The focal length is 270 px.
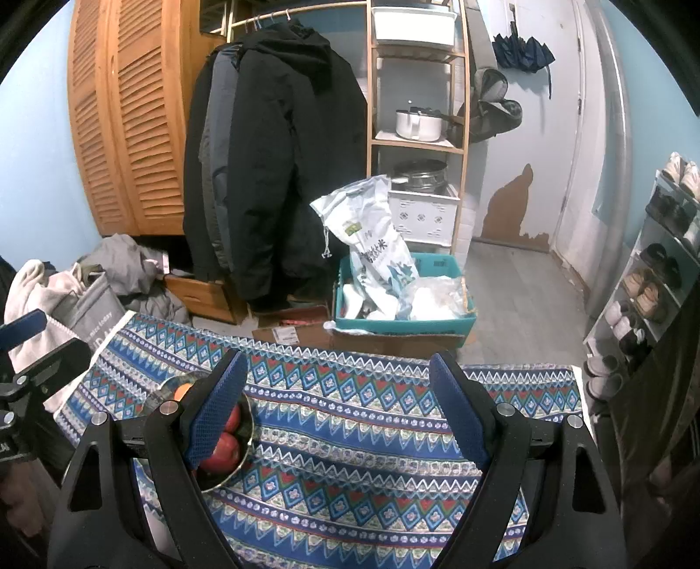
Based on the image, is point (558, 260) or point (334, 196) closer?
point (334, 196)

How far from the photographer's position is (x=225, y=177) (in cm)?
59.6

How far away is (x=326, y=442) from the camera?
1.241 ft

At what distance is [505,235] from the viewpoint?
1558 mm

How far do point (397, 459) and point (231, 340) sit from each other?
15.97 inches

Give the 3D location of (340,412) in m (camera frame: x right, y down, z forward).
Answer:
(0.003, 0.218, 0.423)

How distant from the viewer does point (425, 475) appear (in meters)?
0.332

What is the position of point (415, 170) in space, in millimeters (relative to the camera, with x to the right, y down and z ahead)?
(263, -389, 844)

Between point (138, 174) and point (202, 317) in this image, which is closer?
point (138, 174)

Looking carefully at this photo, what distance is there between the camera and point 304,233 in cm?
72.9

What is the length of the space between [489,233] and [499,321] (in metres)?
0.773

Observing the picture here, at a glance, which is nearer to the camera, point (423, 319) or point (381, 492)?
point (381, 492)

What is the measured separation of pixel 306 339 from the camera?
34.27 inches

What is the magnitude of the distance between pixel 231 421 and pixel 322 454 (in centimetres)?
15.7

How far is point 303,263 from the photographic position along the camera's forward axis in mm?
768

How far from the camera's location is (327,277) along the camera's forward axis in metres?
0.782

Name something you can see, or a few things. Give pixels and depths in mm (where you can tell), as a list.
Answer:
- teal bin (407, 315): 653 mm
- bowl (245, 451): 325 mm
- wooden shelf (417, 144): 691 mm
- shoe rack (656, 272)
- bare cloth (350, 438): 389 mm

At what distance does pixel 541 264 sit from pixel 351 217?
1523mm
